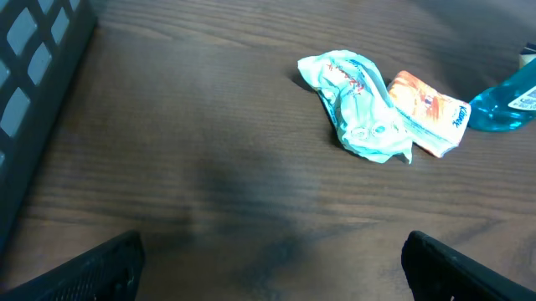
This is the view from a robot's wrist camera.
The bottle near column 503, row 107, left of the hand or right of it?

Easy: right.

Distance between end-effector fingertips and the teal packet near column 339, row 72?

Close to 0.175 m.

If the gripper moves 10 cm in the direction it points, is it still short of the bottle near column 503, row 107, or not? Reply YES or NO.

YES

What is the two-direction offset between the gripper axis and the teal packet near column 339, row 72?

You'd move 0.059 m to the right and 0.032 m up.

